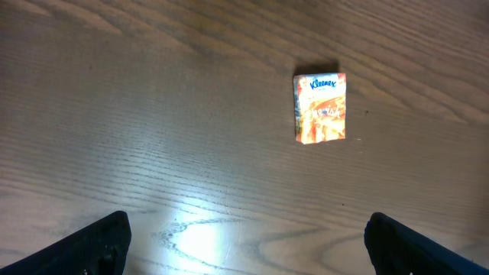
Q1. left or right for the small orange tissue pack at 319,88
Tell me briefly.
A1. right

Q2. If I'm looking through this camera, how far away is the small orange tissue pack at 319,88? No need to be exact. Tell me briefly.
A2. Around 261 millimeters.

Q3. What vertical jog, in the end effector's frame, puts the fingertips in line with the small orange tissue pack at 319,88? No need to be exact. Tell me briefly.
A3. A correction of 4 millimeters up.

